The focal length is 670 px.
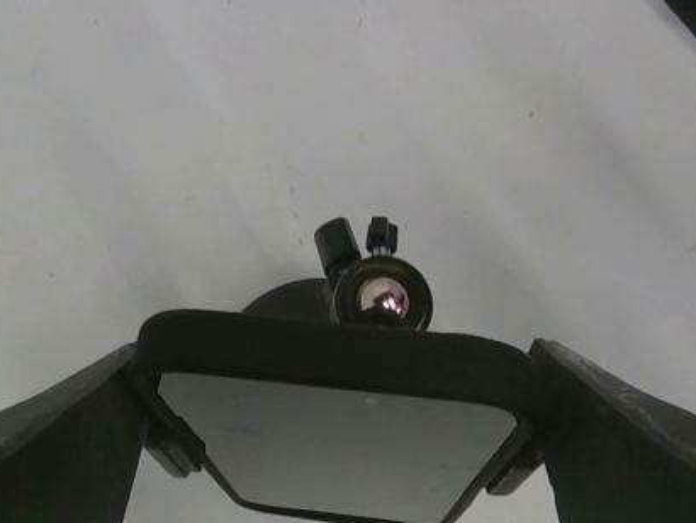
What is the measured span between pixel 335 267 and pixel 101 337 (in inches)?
7.25

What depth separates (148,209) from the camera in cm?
36.6

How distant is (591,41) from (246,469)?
39.4 cm

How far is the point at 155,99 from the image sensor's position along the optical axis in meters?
0.389

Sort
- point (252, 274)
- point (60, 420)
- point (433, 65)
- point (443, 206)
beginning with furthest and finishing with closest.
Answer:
1. point (433, 65)
2. point (443, 206)
3. point (252, 274)
4. point (60, 420)

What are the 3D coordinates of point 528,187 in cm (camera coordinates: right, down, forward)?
(11.1, -4.5, 40.6)

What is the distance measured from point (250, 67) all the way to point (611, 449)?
1.161ft

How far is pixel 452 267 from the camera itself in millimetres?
381

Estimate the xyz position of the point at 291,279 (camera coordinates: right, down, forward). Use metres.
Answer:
(-0.031, 0.010, 0.365)

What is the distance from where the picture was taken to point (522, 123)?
422 millimetres

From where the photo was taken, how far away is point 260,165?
0.385 meters

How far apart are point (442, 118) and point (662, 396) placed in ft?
0.684

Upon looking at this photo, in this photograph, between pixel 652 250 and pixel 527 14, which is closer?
pixel 652 250

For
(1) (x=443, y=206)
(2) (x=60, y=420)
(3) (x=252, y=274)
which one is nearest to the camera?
(2) (x=60, y=420)

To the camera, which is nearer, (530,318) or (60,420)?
(60,420)

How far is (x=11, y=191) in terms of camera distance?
1.172 ft

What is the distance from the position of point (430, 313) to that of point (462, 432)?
0.060 metres

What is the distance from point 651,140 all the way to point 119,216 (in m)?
0.335

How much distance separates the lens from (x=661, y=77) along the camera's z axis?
0.451 m

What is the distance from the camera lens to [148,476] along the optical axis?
32.0cm

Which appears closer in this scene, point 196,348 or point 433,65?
point 196,348

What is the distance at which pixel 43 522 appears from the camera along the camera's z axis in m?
0.095

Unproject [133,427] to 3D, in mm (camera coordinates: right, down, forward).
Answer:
(-43, 33, 134)
